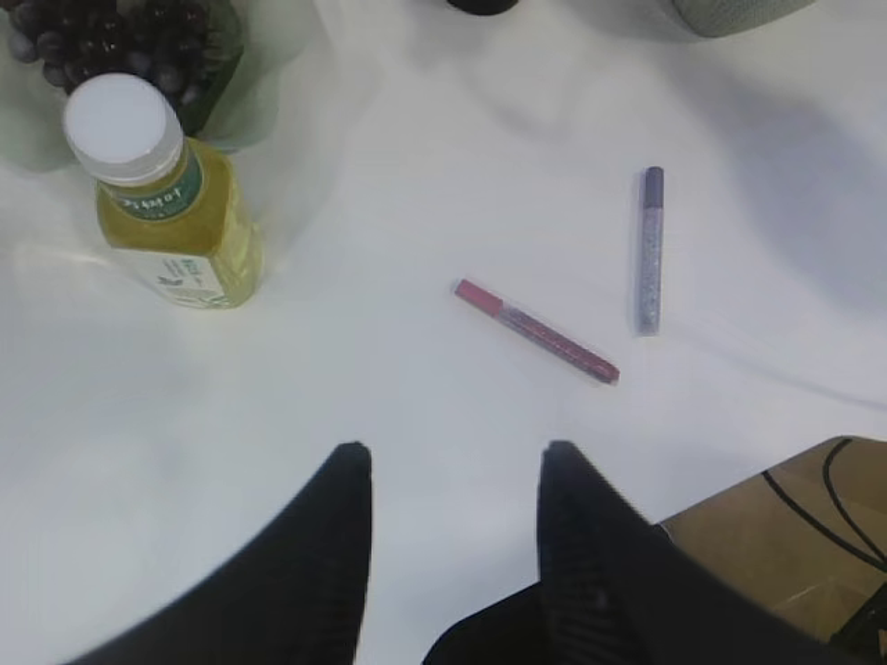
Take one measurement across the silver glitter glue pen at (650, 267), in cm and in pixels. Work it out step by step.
Actual size: about 12.9 cm
Endpoints: (648, 335), (654, 167)
Size in pixels = sqrt((654 - 648)^2 + (335 - 167)^2) = 168 px
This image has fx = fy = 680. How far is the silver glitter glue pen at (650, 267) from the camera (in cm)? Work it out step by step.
Depth = focal length * actual size / size in pixels = 680 * 12.9 / 168 = 52.2 cm
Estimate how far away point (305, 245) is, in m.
0.475
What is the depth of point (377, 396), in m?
0.460
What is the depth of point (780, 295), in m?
0.523
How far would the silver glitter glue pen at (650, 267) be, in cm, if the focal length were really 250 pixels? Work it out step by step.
Depth = focal length * actual size / size in pixels = 250 * 12.9 / 168 = 19.2 cm
